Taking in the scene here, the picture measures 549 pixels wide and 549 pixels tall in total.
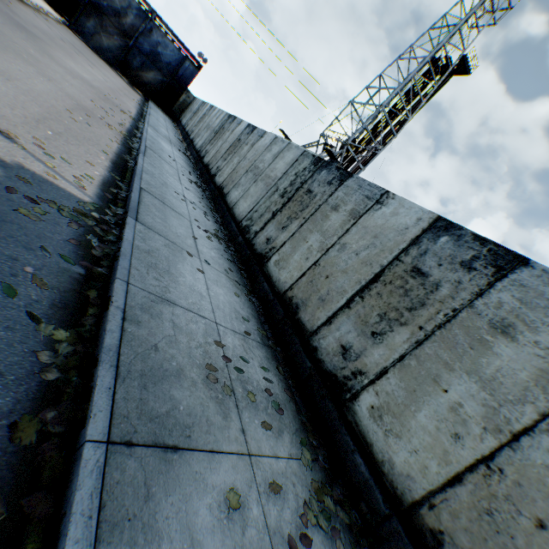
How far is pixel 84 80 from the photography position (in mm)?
11414

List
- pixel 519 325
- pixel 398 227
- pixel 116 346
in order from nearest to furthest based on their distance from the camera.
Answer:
pixel 116 346 < pixel 519 325 < pixel 398 227

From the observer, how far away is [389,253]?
4.46 m

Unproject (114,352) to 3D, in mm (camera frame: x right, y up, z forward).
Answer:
(-1383, -679, 2373)

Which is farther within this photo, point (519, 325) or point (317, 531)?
point (519, 325)

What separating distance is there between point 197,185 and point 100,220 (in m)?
7.51

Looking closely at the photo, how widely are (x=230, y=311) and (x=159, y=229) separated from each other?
2046 mm

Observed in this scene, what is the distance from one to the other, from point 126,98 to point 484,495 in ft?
73.2

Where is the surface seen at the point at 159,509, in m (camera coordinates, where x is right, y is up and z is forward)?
(-0.74, -1.50, 1.75)

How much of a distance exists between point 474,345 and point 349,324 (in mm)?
1624

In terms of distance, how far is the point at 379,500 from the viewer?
302 centimetres

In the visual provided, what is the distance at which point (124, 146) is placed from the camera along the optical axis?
8398mm

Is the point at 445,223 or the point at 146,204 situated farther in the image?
the point at 146,204

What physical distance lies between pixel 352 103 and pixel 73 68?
28364 millimetres

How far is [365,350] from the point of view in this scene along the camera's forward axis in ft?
13.0

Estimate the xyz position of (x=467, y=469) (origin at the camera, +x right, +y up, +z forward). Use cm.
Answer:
(191, -193, 271)

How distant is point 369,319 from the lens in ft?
13.6

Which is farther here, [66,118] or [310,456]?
[66,118]

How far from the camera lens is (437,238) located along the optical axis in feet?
13.3

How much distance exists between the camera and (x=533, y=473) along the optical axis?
2432 millimetres

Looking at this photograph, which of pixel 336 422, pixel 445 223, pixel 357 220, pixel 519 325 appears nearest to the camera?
pixel 519 325

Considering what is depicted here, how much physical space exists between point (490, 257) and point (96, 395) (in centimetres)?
442

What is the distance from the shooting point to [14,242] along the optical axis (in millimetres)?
2721
